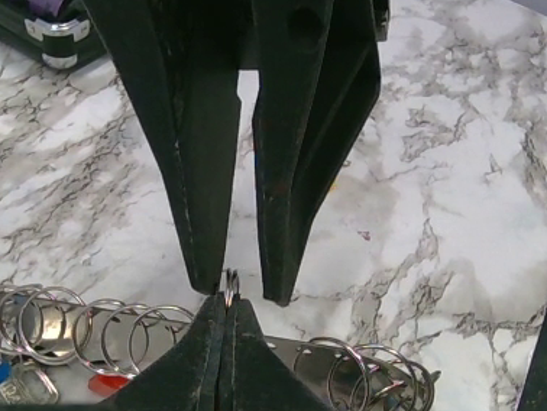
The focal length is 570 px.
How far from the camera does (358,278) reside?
1.006ft

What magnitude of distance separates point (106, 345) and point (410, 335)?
0.495ft

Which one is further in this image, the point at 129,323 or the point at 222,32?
the point at 129,323

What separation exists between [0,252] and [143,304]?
76 millimetres

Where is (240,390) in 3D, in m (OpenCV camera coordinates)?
(-0.005, 0.028, 0.085)

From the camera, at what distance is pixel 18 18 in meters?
0.355

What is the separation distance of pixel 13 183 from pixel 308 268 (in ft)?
0.544

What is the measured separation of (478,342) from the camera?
0.966 ft

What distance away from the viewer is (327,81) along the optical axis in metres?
0.161

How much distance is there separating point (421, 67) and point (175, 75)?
37.2 centimetres

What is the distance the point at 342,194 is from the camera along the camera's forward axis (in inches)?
13.79

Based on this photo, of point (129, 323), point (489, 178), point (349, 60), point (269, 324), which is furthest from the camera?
point (489, 178)

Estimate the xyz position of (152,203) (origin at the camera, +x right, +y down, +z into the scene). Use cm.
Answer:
(-6.7, -0.1, 31.3)

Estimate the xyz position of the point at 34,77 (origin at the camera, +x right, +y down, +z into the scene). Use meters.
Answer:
(-0.155, -0.083, 0.366)

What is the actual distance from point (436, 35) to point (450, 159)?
0.572 feet

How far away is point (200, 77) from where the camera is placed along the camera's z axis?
0.524 feet

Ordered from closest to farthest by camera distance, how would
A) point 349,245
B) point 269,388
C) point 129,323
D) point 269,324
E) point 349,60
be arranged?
point 269,388
point 349,60
point 129,323
point 269,324
point 349,245

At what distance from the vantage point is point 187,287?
11.01 inches

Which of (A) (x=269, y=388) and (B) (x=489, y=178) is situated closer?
(A) (x=269, y=388)

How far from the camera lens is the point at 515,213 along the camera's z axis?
14.69 inches

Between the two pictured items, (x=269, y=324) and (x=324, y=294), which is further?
(x=324, y=294)

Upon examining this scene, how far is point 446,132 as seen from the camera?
1.378 feet

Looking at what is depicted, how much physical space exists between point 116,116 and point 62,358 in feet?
0.566
